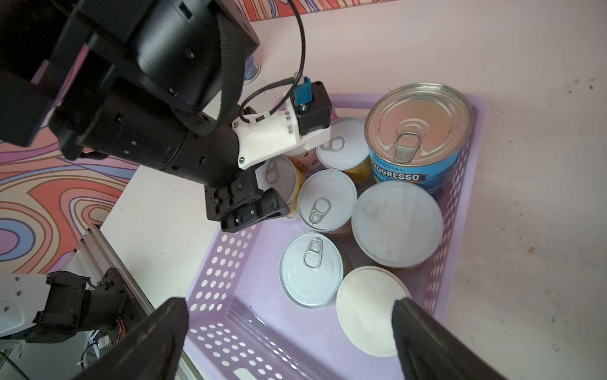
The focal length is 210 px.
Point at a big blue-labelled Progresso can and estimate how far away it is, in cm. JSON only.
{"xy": [417, 131], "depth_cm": 19.6}
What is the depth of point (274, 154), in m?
0.20
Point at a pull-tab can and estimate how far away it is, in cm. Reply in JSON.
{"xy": [310, 269], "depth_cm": 24.1}
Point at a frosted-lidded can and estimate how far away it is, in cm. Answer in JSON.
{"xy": [397, 223], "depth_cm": 19.5}
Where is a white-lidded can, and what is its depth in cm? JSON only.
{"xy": [371, 309], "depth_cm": 19.0}
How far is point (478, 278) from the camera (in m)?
0.22
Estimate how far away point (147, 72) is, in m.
0.12
